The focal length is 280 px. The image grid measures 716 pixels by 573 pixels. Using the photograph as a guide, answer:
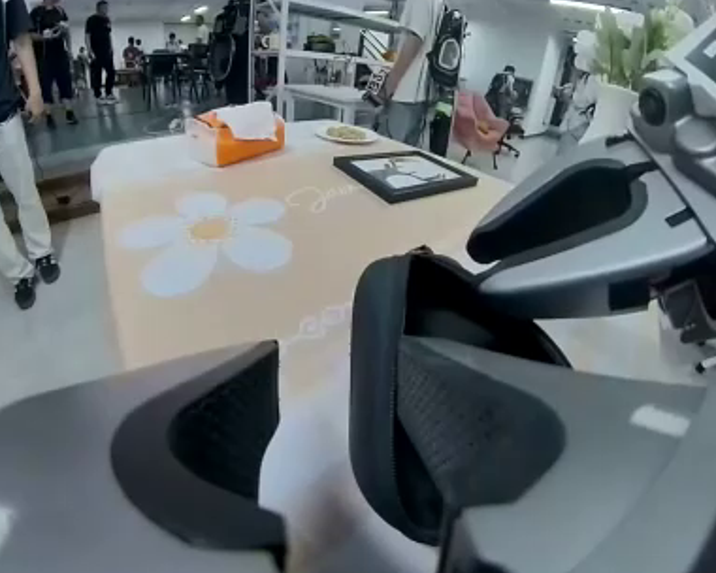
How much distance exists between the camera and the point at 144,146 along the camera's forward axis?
412 millimetres

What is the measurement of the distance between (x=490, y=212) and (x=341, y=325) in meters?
0.127

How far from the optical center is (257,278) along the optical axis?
0.233 m

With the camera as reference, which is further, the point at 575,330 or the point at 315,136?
the point at 315,136

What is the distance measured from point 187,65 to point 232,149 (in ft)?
14.393

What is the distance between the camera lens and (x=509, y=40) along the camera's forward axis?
3.459 meters

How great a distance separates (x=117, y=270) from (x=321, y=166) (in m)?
0.331

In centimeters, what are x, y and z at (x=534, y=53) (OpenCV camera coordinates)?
(326.4, -380.8, 347.0)

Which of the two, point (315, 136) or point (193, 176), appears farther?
point (315, 136)

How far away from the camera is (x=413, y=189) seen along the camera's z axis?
1.254 ft

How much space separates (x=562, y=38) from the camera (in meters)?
3.145

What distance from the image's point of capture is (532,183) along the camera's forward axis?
5.87 inches

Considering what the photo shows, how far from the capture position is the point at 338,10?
165.8cm

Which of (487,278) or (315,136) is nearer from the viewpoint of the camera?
(487,278)

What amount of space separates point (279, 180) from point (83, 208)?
2.006 metres

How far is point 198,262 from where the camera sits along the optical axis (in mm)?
232

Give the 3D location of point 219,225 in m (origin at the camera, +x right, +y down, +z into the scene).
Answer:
(-0.147, -0.060, 0.276)

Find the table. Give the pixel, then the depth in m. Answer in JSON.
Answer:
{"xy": [166, 313], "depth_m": 0.190}
